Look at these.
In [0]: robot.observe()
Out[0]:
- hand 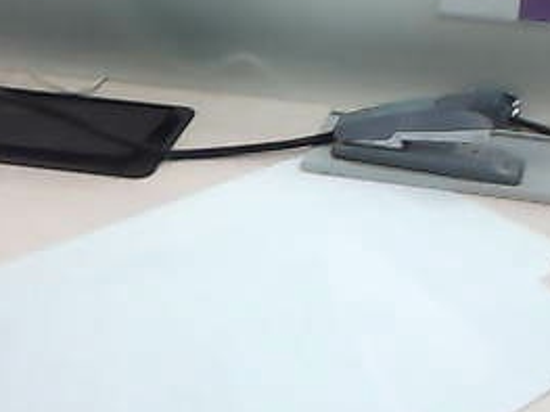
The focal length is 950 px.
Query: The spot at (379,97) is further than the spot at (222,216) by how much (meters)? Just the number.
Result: 0.132
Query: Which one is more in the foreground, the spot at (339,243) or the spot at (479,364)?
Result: spot at (479,364)
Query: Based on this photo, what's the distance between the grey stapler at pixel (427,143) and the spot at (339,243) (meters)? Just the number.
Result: 0.120
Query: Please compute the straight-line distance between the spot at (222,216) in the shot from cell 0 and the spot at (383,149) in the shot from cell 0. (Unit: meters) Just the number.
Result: 0.127
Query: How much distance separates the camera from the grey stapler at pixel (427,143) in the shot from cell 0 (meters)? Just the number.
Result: 0.658
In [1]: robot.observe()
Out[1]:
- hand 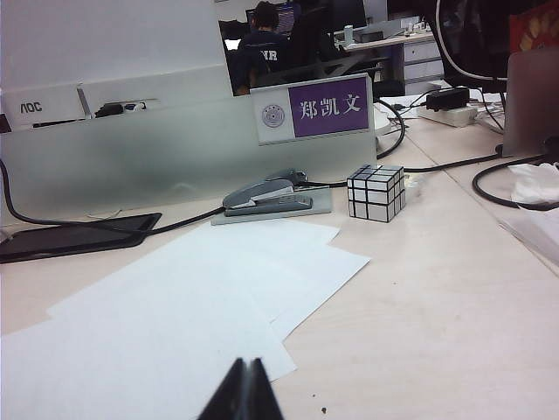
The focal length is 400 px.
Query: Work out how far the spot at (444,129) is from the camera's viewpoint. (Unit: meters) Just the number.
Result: 0.856
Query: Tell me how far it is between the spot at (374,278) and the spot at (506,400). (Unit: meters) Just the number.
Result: 0.166
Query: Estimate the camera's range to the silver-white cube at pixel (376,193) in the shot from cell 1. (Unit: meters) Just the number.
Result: 0.511
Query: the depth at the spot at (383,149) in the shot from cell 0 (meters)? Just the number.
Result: 0.661
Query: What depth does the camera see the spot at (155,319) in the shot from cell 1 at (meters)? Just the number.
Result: 0.406
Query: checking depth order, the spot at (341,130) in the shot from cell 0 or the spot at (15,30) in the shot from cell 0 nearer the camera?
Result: spot at (341,130) in the shot from cell 0
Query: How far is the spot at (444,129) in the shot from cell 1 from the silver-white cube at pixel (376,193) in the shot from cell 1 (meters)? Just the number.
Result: 0.438
